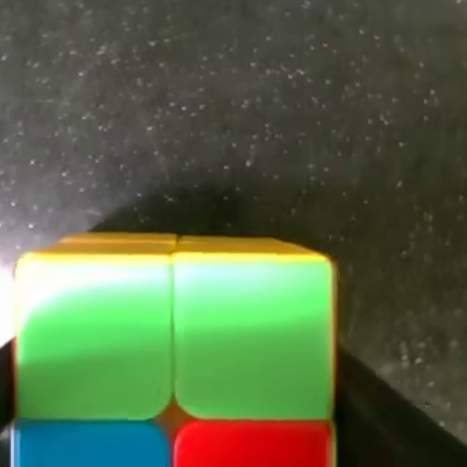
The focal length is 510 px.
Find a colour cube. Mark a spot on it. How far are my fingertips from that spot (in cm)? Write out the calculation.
Where the fingertips would meet: at (176, 349), depth: about 9.9 cm
Colour cube: at (175, 353), depth: about 7.3 cm
Ahead = object depth - fingertip depth = 7.3 - 9.9 = -2.6 cm
Right of the fingertips: about 0.0 cm
Down from the fingertips: about -0.7 cm
Straight-line distance = sqrt(ahead^2 + right^2 + down^2) = sqrt((-2.6)^2 + 0.0^2 + (-0.7)^2) = 2.7 cm
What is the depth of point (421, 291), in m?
0.127
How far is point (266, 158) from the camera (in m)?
0.130
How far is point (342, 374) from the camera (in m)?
0.078
